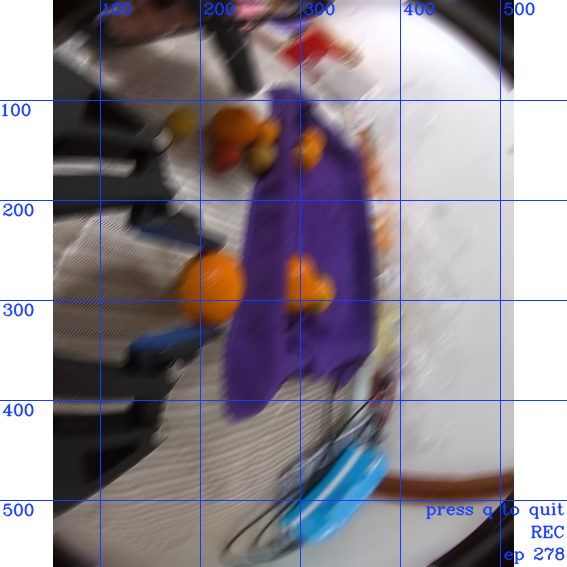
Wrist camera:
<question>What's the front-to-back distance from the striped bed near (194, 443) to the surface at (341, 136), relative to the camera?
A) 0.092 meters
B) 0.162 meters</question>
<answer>B</answer>
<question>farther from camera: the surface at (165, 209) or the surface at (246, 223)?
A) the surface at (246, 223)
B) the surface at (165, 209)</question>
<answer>A</answer>
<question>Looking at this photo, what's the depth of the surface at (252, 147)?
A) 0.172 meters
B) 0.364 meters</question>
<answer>A</answer>
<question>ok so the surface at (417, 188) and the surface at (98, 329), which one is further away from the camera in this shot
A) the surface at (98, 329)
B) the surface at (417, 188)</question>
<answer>B</answer>
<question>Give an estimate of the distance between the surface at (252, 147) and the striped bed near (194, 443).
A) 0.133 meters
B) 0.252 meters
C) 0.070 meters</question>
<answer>B</answer>
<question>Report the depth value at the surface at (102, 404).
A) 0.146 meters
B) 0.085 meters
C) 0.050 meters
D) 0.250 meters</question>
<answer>B</answer>
